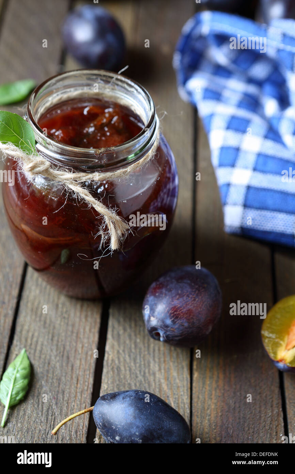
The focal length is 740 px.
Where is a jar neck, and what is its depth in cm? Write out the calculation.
Location: (93, 90)
Endpoints: (28, 106), (157, 130)
Span in pixels = sqrt((157 - 28)**2 + (130 - 106)**2) = 131 px
Real span ~ 6.7 cm
Distance = focal length * real span / span in pixels = 740 * 6.7 / 131 = 37.8 cm
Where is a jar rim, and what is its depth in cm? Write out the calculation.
Location: (96, 154)
Endpoints: (27, 115), (156, 134)
Span in pixels = sqrt((156 - 27)**2 + (134 - 115)**2) = 130 px
Real span ~ 6.2 cm
Distance = focal length * real span / span in pixels = 740 * 6.2 / 130 = 35.3 cm
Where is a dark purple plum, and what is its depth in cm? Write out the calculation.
Location: (138, 418)
Endpoints: (93, 410), (189, 429)
Span in pixels = sqrt((189 - 93)**2 + (429 - 410)**2) = 98 px
Real span ~ 4.7 cm
Distance = focal length * real span / span in pixels = 740 * 4.7 / 98 = 35.5 cm
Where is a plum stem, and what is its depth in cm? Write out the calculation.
Location: (71, 418)
Endpoints: (51, 431), (93, 406)
Span in pixels = sqrt((93 - 51)**2 + (431 - 406)**2) = 49 px
Real span ~ 2.5 cm
Distance = focal length * real span / span in pixels = 740 * 2.5 / 49 = 37.8 cm
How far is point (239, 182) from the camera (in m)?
0.457
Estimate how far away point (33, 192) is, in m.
0.359
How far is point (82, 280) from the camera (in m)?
0.390
